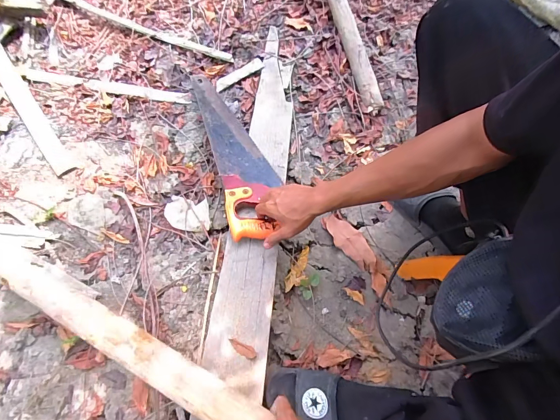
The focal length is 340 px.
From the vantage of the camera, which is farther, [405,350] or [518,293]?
[405,350]

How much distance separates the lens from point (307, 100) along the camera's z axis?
2.849 ft

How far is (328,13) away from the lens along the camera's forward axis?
0.96m

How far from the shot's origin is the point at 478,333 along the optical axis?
38.2cm

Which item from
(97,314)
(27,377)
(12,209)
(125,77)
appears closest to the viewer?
(97,314)

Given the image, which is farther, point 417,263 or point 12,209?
point 12,209

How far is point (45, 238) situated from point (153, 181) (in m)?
0.26

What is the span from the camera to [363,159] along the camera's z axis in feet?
2.72

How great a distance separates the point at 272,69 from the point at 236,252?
1.700ft

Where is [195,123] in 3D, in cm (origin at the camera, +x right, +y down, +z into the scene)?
(-21.3, -21.6, 84.9)

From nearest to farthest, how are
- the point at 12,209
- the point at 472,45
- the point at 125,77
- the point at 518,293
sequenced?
the point at 518,293 → the point at 472,45 → the point at 12,209 → the point at 125,77

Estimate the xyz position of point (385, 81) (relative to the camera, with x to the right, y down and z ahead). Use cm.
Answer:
(28.1, -34.1, 90.0)

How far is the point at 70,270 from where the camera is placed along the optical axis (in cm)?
71.9

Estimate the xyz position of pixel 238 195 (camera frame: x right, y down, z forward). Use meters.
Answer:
(-0.080, -0.028, 0.659)

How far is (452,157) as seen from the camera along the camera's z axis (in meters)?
0.39

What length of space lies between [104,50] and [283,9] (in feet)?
1.78

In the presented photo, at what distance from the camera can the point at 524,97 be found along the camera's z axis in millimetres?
303

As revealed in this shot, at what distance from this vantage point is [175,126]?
85.2 cm

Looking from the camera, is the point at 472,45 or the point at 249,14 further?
the point at 249,14

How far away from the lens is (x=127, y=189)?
2.621ft

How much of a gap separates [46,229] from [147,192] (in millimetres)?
227

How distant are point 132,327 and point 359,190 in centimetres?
39.7

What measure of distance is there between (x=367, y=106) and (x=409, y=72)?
182mm
